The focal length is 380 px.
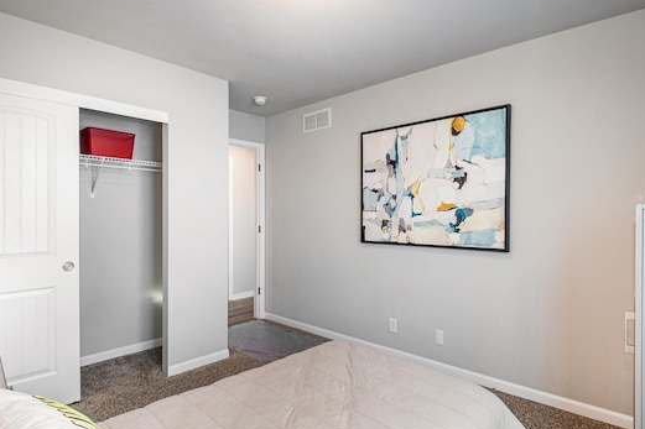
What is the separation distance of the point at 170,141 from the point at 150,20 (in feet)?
3.18

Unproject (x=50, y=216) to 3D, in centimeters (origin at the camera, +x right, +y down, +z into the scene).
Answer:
(-186, 2, 267)

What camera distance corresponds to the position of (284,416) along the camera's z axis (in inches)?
59.2

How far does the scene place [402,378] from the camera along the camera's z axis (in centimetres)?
181

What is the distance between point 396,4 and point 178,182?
2.16 meters

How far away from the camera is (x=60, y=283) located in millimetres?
2707

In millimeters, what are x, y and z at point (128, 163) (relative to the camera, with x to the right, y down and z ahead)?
(-1763, -459, 3544)

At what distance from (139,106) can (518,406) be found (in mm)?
3581

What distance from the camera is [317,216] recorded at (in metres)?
4.24

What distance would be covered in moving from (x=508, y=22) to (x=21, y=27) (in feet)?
10.3

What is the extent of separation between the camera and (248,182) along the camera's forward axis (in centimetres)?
602

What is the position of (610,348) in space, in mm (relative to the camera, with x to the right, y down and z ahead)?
(1850, 858, 2366)

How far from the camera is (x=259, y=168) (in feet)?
15.9

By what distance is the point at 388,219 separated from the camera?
3525 millimetres

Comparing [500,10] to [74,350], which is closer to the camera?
[500,10]

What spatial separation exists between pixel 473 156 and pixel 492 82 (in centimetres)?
57

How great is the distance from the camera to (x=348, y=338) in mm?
3927

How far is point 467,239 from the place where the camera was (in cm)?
297

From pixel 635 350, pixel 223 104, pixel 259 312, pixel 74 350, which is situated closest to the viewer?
pixel 635 350

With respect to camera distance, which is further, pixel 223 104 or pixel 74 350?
pixel 223 104

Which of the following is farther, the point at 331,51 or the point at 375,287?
the point at 375,287

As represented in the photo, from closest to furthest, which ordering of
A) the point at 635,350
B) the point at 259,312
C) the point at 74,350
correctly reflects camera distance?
1. the point at 635,350
2. the point at 74,350
3. the point at 259,312

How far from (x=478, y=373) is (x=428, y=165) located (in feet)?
5.70
